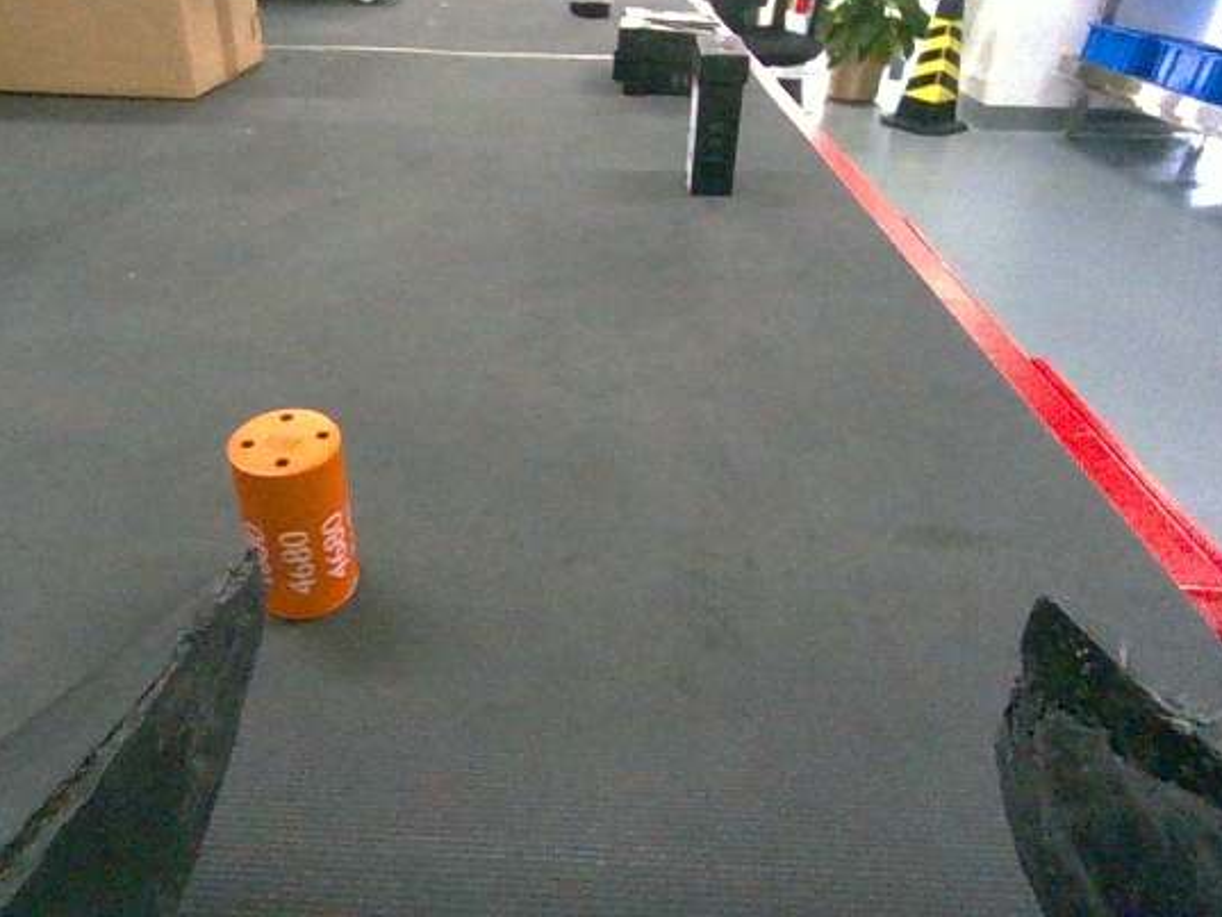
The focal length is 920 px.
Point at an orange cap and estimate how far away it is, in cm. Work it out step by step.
Location: (294, 508)
Endpoints: (277, 409), (318, 617)
Apparent span = √((318 − 277)² + (617 − 409)²) = 212 px
Physical span ≈ 9.0 cm
Distance = focal length × physical span ÷ apparent span = 920 × 9.0 ÷ 212 = 39.1 cm
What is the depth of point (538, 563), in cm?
42.5
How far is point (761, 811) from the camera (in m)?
0.321
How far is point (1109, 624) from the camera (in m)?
0.402
